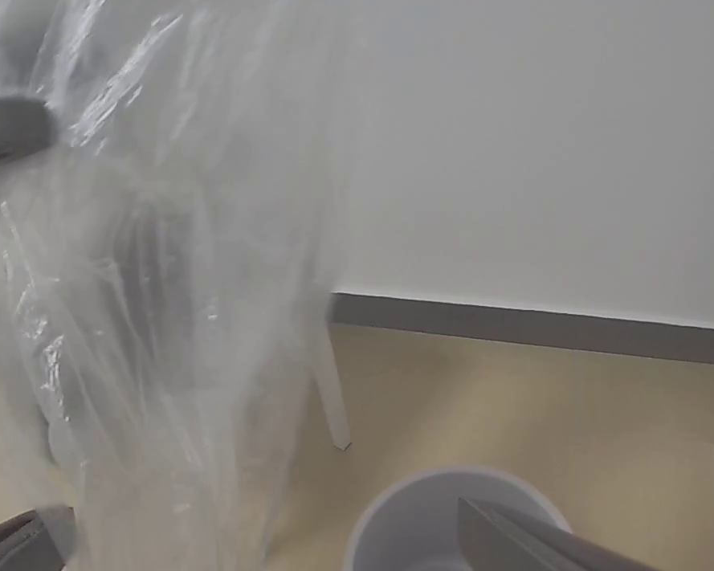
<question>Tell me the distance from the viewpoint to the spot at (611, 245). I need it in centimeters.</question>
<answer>approximately 70.8 cm</answer>
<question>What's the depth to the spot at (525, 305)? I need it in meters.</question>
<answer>approximately 0.840 m</answer>
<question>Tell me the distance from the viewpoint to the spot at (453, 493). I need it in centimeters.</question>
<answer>approximately 44.6 cm</answer>
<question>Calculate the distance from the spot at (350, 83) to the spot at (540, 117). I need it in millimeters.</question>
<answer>approximately 310 mm</answer>
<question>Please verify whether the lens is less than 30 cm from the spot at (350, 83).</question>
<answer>nope</answer>
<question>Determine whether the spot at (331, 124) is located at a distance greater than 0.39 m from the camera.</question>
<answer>yep</answer>
